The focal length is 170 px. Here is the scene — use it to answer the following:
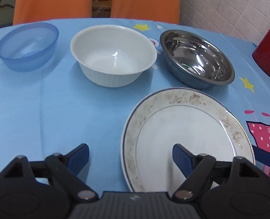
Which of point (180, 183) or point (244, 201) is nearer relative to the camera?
point (244, 201)

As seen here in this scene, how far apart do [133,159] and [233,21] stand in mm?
782

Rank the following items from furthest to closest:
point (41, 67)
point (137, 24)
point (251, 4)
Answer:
point (251, 4) → point (137, 24) → point (41, 67)

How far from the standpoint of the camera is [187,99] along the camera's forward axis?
0.215 meters

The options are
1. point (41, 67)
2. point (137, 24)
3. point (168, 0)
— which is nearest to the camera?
point (41, 67)

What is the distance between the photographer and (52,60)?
0.756ft

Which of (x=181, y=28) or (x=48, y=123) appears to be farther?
(x=181, y=28)

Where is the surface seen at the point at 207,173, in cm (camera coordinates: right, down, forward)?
(3.8, 3.4, 7.7)

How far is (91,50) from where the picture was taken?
233 mm

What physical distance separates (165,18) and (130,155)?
32.75 inches

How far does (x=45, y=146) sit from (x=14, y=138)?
0.134ft

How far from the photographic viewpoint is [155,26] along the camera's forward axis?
0.361 meters

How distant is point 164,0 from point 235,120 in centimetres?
76.8

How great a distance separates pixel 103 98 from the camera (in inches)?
8.34

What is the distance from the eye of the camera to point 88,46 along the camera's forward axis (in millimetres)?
226

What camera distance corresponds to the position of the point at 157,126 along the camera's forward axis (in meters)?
0.195

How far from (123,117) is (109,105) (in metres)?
0.023

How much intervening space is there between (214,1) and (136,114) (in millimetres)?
861

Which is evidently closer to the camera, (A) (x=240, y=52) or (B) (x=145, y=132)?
(B) (x=145, y=132)

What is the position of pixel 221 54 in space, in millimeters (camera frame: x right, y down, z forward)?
(168, -105, 280)

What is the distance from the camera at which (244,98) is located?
0.944 ft

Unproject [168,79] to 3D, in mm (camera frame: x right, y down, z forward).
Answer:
(54, -49, 261)

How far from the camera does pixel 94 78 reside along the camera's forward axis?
0.198 metres
